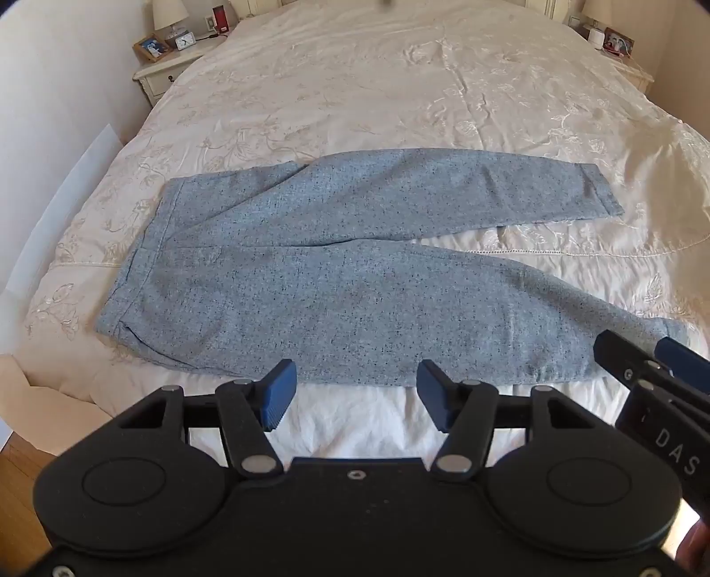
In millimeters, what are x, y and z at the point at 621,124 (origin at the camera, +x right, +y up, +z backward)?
(759, 484, -639)

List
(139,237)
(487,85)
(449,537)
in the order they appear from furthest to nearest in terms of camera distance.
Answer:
(487,85) → (139,237) → (449,537)

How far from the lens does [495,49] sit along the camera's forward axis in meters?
0.89

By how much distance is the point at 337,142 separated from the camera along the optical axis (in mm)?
588

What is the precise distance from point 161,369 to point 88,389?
0.503 feet

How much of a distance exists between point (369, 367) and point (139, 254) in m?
0.43

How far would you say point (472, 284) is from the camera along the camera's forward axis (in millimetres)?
432

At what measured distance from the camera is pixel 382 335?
0.41m

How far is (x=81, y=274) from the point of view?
466 millimetres

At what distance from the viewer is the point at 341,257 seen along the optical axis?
45.5 centimetres

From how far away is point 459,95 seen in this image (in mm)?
679

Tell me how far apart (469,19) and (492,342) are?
1480 millimetres

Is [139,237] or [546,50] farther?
[546,50]

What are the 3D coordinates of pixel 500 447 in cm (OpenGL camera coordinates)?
(15.8, -17.7, -31.9)

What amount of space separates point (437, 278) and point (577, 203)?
0.34 m

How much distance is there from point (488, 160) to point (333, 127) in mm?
314

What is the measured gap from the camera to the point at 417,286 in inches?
17.16

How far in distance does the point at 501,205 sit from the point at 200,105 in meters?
0.81

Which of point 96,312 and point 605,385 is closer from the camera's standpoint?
point 605,385

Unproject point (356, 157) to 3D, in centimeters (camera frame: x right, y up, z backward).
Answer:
(-0.6, 23.9, -55.6)

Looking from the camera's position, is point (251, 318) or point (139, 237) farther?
point (139, 237)

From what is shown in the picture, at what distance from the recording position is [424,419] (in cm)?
35.5

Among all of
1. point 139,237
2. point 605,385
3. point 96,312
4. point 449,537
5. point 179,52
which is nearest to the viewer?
point 449,537
